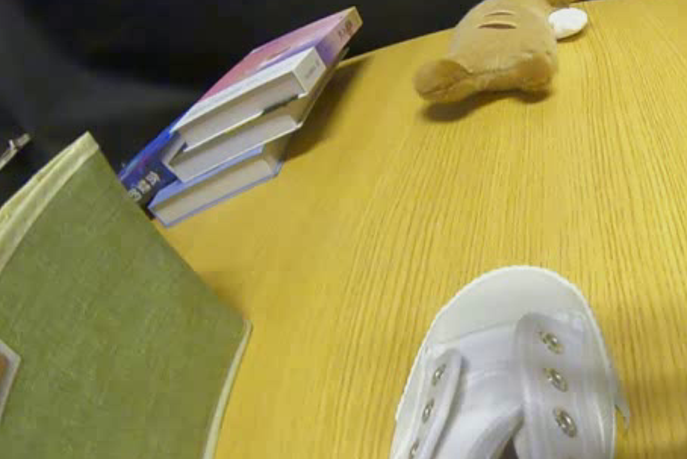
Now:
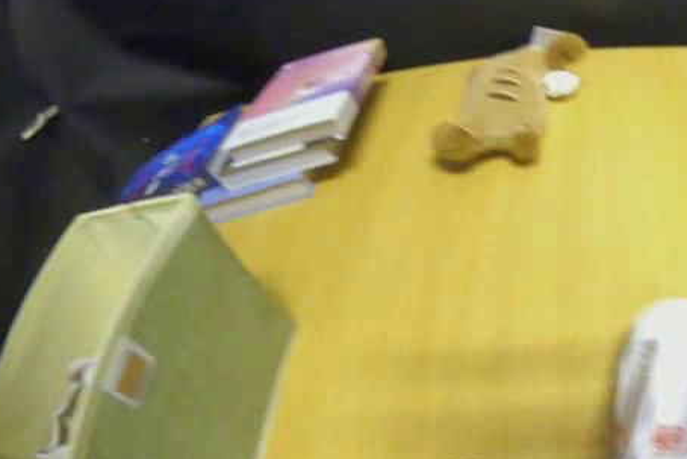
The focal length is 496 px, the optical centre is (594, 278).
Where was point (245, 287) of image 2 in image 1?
[168, 261]
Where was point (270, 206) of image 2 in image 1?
[229, 195]
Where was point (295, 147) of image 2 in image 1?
[254, 115]
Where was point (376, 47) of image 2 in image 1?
[349, 15]
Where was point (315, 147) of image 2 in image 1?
[276, 113]
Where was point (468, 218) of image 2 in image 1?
[468, 166]
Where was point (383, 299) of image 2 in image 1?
[357, 273]
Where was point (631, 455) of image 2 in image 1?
out of view
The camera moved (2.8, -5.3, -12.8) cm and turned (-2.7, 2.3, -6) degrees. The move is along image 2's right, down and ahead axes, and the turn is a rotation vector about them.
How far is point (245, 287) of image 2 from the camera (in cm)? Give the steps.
In image 1: (168, 261)
Lens distortion: too large to triangulate
Depth by eye ≈ 31.9 cm
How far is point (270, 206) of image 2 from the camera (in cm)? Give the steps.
In image 1: (229, 195)
Lens distortion: too large to triangulate
Depth by eye ≈ 49.8 cm
